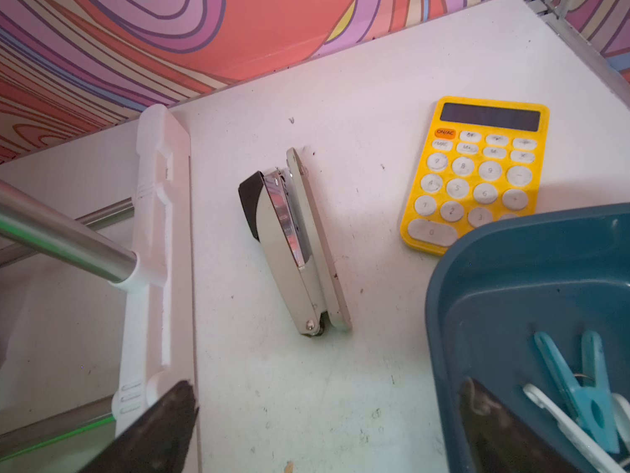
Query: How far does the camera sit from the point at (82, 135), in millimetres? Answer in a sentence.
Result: The depth of the point at (82, 135) is 438 millimetres.
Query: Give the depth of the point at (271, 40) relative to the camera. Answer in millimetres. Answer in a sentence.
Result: The depth of the point at (271, 40) is 365 millimetres.
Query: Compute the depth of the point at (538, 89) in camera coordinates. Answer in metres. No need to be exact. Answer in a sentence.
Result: The distance from the camera to the point at (538, 89) is 0.26 metres.
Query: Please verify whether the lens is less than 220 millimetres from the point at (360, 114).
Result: No
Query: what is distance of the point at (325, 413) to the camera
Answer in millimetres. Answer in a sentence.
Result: From the lens, the point at (325, 413) is about 185 millimetres away.
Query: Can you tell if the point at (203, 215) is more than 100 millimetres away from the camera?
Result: Yes
